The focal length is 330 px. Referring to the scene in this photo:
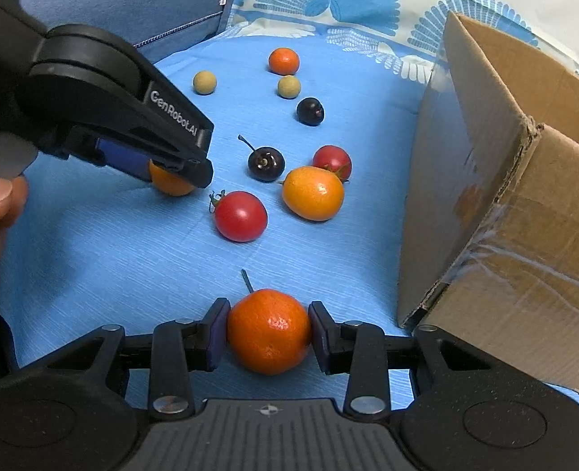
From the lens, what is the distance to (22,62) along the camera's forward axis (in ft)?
0.218

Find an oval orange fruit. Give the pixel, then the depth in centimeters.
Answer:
(312, 193), 21.5 centimeters

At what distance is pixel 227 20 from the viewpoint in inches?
21.92

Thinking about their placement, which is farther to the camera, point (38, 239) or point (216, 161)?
point (216, 161)

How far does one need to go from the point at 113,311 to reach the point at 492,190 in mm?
192

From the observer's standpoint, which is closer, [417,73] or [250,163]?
[250,163]

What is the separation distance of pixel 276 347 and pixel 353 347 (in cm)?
3.9

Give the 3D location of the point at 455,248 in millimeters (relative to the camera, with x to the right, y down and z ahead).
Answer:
(71, 6, 131)

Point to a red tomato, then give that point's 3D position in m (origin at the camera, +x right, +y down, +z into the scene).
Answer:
[241,216], at (-0.029, -0.011, 0.197)

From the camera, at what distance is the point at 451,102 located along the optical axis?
0.198 metres

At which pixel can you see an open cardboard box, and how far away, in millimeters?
(520, 197), 101 millimeters

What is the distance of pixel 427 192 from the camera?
0.666 feet

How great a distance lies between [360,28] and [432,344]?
2.000 feet

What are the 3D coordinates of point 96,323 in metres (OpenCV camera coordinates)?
(-0.105, 0.049, 0.158)

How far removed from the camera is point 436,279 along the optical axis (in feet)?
0.468

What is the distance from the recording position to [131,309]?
16.8cm

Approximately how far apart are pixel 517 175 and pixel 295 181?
144mm

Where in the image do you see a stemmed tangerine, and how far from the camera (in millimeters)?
(269, 332), 120 millimeters

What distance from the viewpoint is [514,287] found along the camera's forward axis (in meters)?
0.124

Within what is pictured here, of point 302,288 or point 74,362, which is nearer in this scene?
point 74,362

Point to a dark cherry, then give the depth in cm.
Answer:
(267,164), 24.1 cm

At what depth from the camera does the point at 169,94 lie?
112mm
